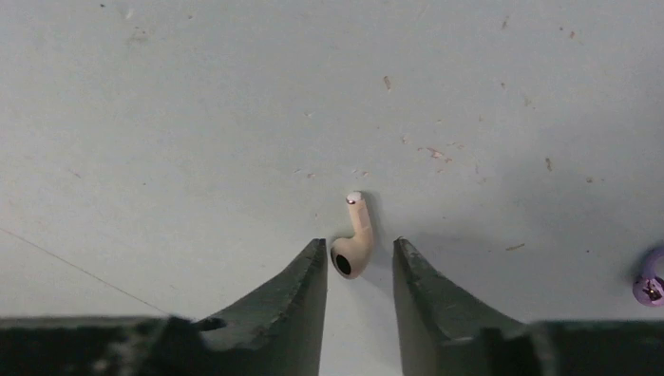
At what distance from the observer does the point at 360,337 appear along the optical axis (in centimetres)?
18.6

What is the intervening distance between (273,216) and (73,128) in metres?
0.07

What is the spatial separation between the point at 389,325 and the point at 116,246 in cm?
11.6

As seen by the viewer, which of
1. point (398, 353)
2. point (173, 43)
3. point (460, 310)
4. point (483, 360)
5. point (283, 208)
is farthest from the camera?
point (398, 353)

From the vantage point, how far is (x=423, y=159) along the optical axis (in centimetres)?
13.3

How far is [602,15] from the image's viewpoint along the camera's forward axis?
0.349 feet

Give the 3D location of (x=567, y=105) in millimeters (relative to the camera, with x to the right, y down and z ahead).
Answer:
(72, -25, 121)

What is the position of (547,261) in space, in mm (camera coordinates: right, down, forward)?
(87, 30, 157)

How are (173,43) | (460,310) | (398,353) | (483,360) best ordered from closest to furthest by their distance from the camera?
(483,360) < (460,310) < (173,43) < (398,353)

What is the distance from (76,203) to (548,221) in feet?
0.56

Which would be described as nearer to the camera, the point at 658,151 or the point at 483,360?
the point at 483,360

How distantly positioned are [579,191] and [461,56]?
0.224 feet

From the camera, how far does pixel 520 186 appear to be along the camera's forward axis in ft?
0.45

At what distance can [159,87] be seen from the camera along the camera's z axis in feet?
0.40

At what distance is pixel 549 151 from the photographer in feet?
0.43

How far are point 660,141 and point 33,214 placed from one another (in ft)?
0.71

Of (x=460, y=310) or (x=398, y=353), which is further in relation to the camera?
(x=398, y=353)

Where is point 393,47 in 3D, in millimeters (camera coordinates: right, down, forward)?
(17, -39, 114)

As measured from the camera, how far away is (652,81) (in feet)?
0.38

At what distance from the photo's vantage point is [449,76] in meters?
0.12

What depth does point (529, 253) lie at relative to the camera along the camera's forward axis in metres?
0.15

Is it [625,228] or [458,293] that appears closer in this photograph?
[458,293]
